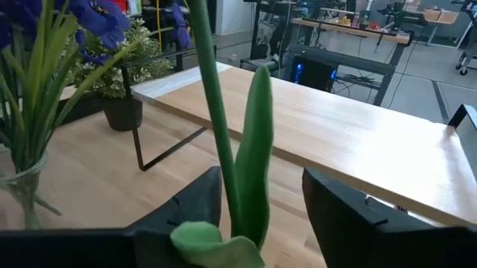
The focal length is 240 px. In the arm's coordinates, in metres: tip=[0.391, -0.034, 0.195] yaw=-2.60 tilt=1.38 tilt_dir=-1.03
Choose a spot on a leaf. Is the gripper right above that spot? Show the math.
Leaf: pixel (252, 160)
Where the gripper would land: (266, 175)
Gap right in the image ≈ -0.008 m
Gap up in the image ≈ 0.001 m
Image right, in the arm's axes = (cos(yaw), sin(yaw)) = (cos(-2.60), sin(-2.60)) = (-0.857, -0.516)
Image up, in the arm's axes = (-sin(yaw), cos(yaw)) = (0.516, -0.857)
Move = gap right × image right + gap up × image up = -0.008 × (-0.857, -0.516) + 0.001 × (0.516, -0.857) = (0.007, 0.003) m
New position = tip + move = (0.391, -0.034) + (0.007, 0.003) = (0.398, -0.031) m
Distance to move = √(0.007² + 0.003²) = 0.008 m
Lined up (within 0.02 m)? 0.008 < 0.02, so yes
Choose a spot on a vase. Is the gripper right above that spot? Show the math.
Vase: pixel (19, 183)
Where the gripper would land: (266, 175)
Gap right in the image ≈ -0.188 m
Gap up in the image ≈ 0.060 m (measured in the arm's xy plane; from this camera angle, the point appears below the landing spot)
Image right, in the arm's axes = (cos(yaw), sin(yaw)) = (cos(-2.60), sin(-2.60)) = (-0.857, -0.516)
Image up, in the arm's axes = (-sin(yaw), cos(yaw)) = (0.516, -0.857)
Move = gap right × image right + gap up × image up = -0.188 × (-0.857, -0.516) + 0.060 × (0.516, -0.857) = (0.192, 0.046) m
New position = tip + move = (0.391, -0.034) + (0.192, 0.046) = (0.583, 0.012) m
Distance to move = √(0.192² + 0.046²) = 0.197 m
Lined up (within 0.02 m)? 0.197 ≥ 0.02, so no
